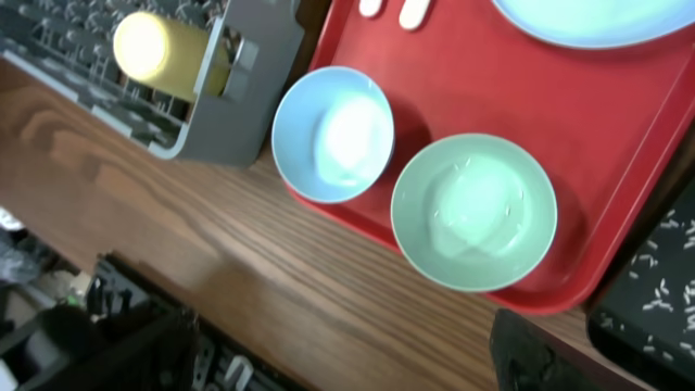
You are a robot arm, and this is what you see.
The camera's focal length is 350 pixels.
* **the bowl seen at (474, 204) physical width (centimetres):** 11.8
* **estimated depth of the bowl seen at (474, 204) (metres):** 0.305
